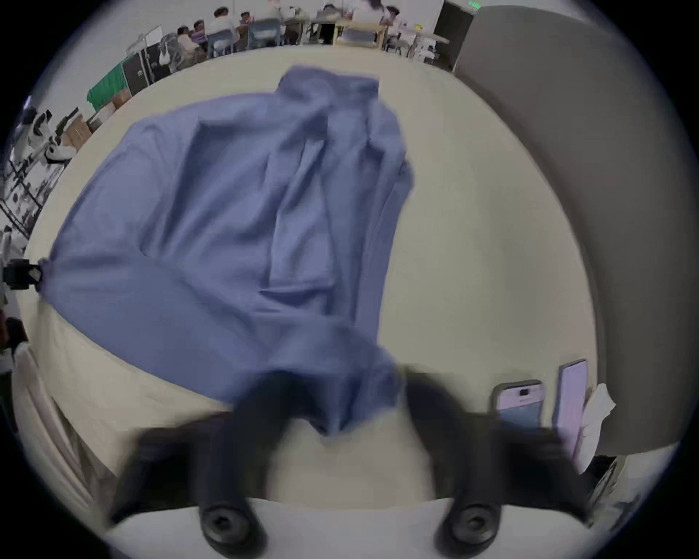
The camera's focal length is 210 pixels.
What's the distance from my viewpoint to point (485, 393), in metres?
0.128

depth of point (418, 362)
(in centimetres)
13.3

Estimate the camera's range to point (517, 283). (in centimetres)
16.7

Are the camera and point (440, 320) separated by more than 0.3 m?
No

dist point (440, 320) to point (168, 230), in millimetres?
210

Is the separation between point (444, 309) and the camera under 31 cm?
Yes

